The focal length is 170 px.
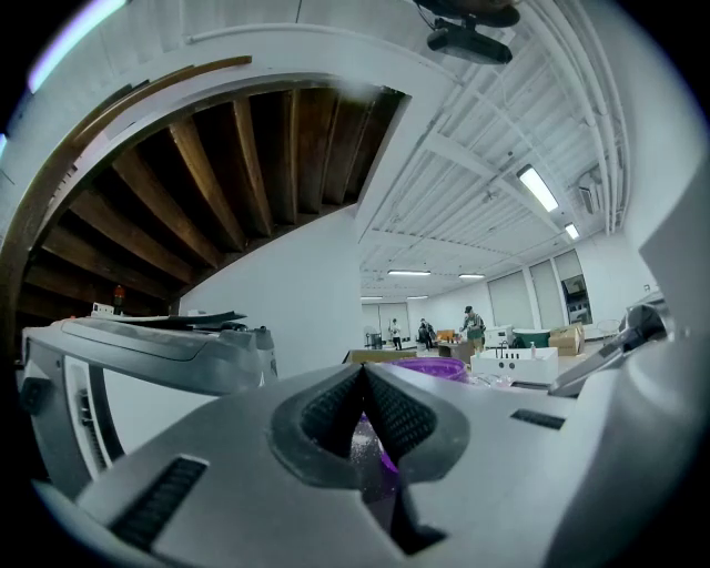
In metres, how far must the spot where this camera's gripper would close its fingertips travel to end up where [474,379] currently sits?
0.397

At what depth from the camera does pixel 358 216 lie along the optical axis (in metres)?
1.947

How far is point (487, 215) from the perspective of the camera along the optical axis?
2271mm

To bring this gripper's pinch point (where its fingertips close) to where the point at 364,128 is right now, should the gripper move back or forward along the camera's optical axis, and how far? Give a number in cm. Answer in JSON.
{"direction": "forward", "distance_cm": 83.7}

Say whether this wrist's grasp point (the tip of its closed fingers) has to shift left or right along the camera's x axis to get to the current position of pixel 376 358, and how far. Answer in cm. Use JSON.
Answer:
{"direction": "right", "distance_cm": 10.9}

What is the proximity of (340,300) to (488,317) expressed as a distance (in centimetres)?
522.9

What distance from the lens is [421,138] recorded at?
1.012 meters

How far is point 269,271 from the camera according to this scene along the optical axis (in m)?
1.432

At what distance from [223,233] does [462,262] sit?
4.780m

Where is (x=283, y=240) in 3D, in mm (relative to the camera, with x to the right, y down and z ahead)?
(-739, -416, 1524)

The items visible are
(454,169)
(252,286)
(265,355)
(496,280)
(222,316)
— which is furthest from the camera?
(496,280)

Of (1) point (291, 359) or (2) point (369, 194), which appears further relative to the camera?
(2) point (369, 194)

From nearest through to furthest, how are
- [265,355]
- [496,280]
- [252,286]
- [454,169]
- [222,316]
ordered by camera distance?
[222,316] → [265,355] → [252,286] → [454,169] → [496,280]

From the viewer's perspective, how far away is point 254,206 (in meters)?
1.031

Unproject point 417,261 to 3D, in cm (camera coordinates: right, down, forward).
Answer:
(139.9, -52.0, 388.7)

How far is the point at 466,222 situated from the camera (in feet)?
8.185

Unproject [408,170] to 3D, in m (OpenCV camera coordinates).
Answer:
(0.444, -1.015, 1.312)

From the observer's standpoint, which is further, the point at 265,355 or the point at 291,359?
the point at 291,359

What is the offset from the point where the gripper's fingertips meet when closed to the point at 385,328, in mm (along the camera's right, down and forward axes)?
(872, 1504, 5392)

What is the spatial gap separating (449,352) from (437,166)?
4.335 meters

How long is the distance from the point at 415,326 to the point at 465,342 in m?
2.268

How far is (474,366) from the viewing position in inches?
104.41

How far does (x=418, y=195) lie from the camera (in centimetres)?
195.1

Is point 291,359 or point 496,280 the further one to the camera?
point 496,280

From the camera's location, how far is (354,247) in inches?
72.47

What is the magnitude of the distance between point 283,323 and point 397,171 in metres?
1.720

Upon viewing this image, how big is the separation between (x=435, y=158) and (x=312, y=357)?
7.654 ft
